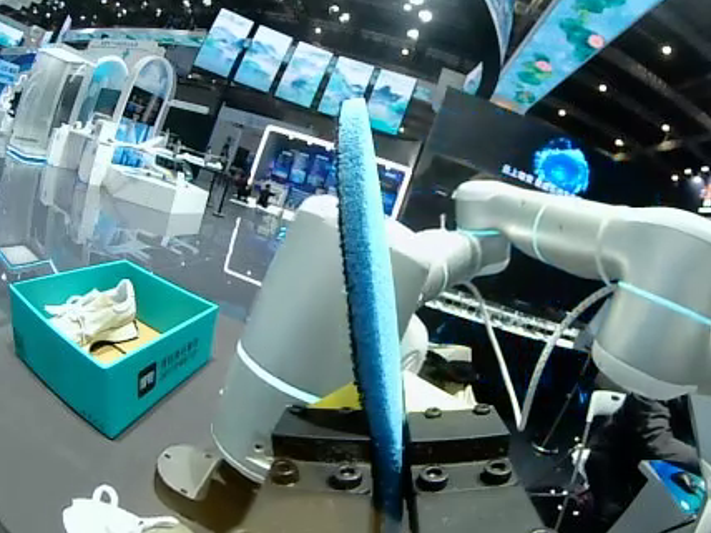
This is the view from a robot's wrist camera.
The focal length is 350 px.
So which is further, the spot at pixel (647, 100) or the spot at pixel (540, 475)?

That would be the spot at pixel (647, 100).

Guess how far the spot at pixel (259, 52) is from the lens.

Looks like 5.82 meters.

Give the depth of the spot at pixel (188, 63) relative to the camera.

The depth is 5.73 meters.

